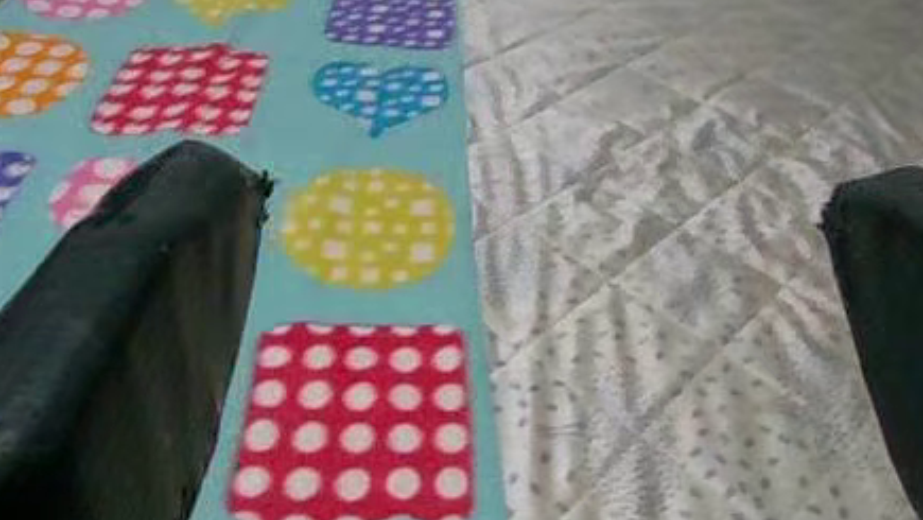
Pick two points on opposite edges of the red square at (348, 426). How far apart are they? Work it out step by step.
Real span ≈ 13.1 cm
Endpoints: (245, 426), (469, 426)
Apparent span = 469 − 245 = 224 px
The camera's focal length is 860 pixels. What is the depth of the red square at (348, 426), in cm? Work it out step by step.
Distance = focal length × real span / apparent span = 860 × 13.1 / 224 = 50.3 cm
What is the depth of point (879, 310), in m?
0.092
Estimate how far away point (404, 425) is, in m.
0.510
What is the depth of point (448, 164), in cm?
72.0
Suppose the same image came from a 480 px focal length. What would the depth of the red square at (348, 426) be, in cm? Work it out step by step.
Distance = focal length × real span / apparent span = 480 × 13.1 / 224 = 28.1 cm
